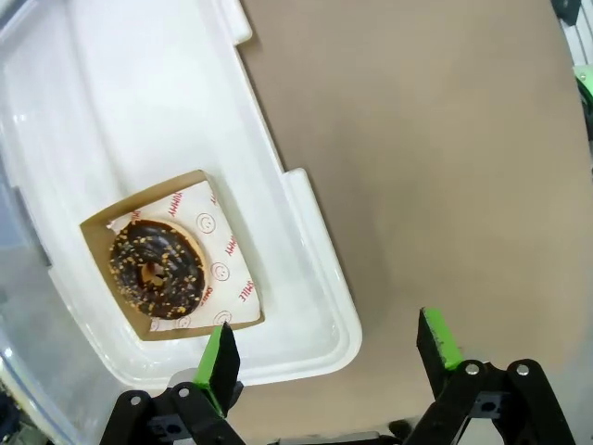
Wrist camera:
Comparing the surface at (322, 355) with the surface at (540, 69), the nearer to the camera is the surface at (540, 69).
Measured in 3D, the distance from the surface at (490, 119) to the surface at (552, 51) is 9.2 cm.
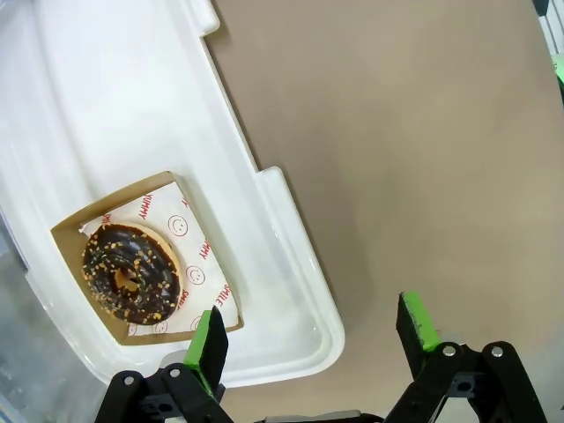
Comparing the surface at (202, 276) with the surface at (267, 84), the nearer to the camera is the surface at (267, 84).
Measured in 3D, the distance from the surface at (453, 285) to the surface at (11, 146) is 45.1 cm.
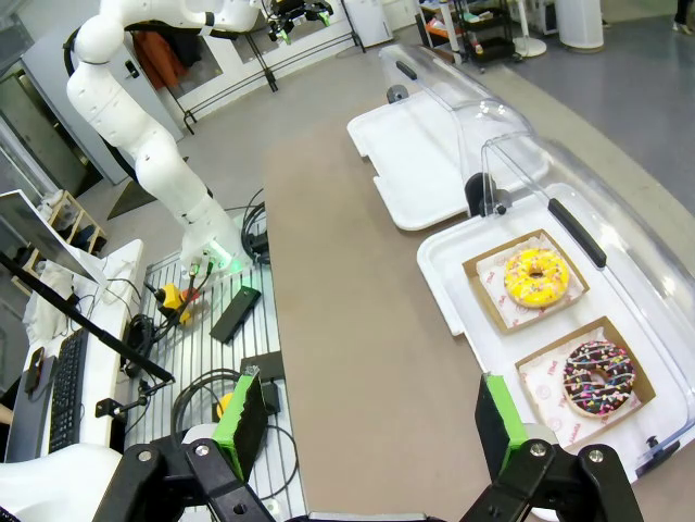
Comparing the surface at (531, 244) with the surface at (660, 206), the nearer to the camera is the surface at (531, 244).
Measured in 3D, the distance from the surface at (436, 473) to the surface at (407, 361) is 16.3 cm.
